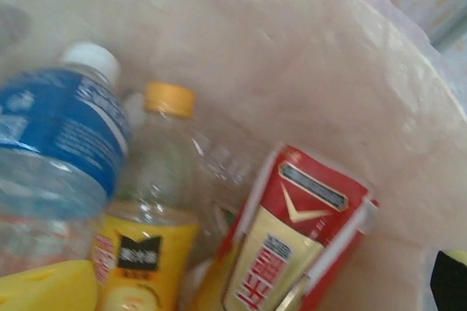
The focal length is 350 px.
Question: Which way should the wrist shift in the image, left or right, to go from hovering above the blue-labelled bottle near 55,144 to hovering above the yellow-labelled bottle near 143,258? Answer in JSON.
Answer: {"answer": "right"}

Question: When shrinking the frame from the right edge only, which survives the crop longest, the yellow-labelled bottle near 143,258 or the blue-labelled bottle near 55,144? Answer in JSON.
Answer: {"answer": "the blue-labelled bottle"}

